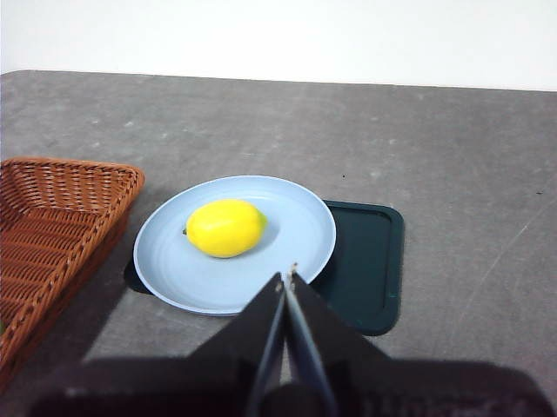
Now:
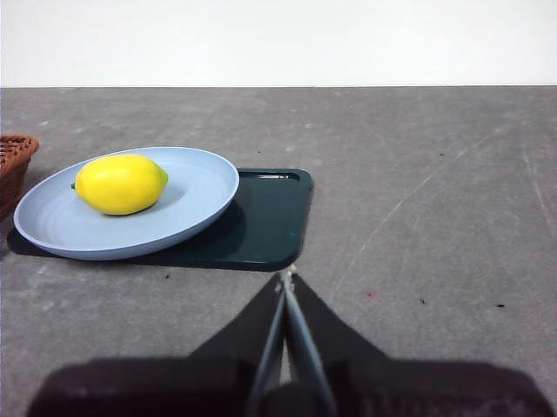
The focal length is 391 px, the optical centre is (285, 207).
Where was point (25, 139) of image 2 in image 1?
[132, 172]
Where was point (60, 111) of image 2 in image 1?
[142, 108]
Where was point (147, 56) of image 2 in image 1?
[222, 48]
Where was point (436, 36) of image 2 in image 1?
[536, 38]
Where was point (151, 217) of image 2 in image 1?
[252, 261]
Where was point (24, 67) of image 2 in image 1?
[102, 53]
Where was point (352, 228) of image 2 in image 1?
[449, 287]
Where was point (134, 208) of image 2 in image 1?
[238, 251]
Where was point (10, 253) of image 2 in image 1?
[128, 289]
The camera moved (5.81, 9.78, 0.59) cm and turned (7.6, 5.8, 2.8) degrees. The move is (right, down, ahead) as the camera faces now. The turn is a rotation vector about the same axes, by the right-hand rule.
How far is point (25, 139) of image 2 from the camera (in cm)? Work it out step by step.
Match in image 1: (132, 172)
Lens distortion: small
With the camera's turn undone = (132, 172) rotated by (-7.6, -5.8, -2.8) degrees = (84, 232)
Parallax in y = 232 - 139 = 93 px
Pixels from centre = 232 - 207 = 25 px
Depth = (focal length * move down - pixels from centre * move ahead) / parallax = (391 * 9.78 - 25 * 0.59) / 93 = (3823.98 - 14.75) / 93 = 3809.23 / 93 = 41.0 cm
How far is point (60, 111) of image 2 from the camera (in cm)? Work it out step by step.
Match in image 1: (142, 108)
Lens distortion: small
With the camera's turn undone = (142, 108) rotated by (-7.6, -5.8, -2.8) degrees = (96, 167)
Parallax in y = 167 - 111 = 56 px
Pixels from centre = 167 - 207 = -40 px
Depth = (focal length * move down - pixels from centre * move ahead) / parallax = (391 * 9.78 - (-40) * 0.59) / 56 = (3823.98 - (-23.6)) / 56 = 3847.58 / 56 = 68.7 cm
